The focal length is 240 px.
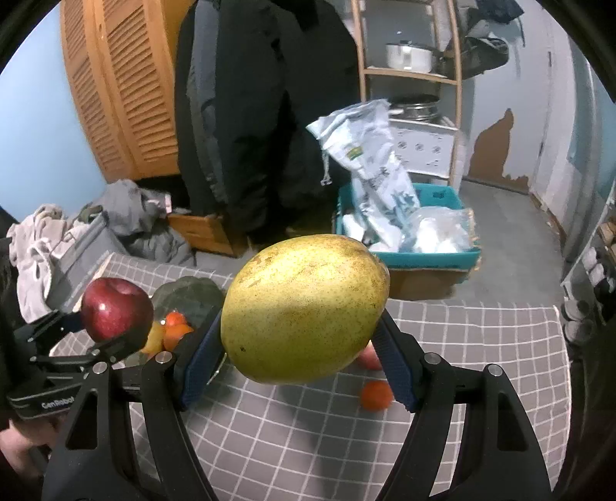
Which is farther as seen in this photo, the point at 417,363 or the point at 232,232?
the point at 232,232

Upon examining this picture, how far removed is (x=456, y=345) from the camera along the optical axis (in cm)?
29.2

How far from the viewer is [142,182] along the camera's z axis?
0.908 metres

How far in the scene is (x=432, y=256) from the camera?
0.451m

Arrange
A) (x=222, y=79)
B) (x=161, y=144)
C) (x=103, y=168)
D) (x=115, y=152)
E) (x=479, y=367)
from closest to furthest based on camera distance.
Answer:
(x=479, y=367), (x=222, y=79), (x=161, y=144), (x=115, y=152), (x=103, y=168)

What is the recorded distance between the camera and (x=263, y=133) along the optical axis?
1.594 ft

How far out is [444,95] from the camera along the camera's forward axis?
0.641 m

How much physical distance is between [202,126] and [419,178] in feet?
2.103

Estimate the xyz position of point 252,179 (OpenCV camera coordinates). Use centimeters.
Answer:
(-11.2, -17.3, 56.3)

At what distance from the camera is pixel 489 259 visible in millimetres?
818

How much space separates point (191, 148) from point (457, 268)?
75.1 centimetres

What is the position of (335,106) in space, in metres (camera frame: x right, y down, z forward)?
(0.093, -0.355, 0.508)

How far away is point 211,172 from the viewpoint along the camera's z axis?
600 mm

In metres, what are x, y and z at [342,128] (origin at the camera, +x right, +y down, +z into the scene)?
(0.092, -0.251, 0.442)

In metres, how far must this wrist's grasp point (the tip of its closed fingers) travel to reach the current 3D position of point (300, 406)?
0.232

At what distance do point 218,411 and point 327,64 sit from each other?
76.2 cm

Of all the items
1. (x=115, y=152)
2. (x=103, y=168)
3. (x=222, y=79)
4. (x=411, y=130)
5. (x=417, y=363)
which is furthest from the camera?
(x=103, y=168)

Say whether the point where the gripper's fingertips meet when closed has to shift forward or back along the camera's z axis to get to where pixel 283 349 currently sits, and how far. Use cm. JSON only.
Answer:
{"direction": "back", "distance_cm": 4.6}

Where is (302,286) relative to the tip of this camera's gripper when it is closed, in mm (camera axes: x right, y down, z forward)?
(1, -23, -43)

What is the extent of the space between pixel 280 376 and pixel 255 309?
31 millimetres

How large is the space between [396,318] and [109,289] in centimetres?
37.0

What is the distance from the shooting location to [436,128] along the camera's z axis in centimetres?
51.4

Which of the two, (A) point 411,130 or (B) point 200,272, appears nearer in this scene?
(B) point 200,272

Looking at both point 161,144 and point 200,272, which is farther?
point 161,144

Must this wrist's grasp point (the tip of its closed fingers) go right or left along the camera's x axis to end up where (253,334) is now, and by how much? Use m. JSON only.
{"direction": "left", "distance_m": 0.018}

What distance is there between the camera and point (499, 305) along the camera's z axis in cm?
30.1

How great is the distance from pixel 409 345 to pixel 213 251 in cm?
103.3
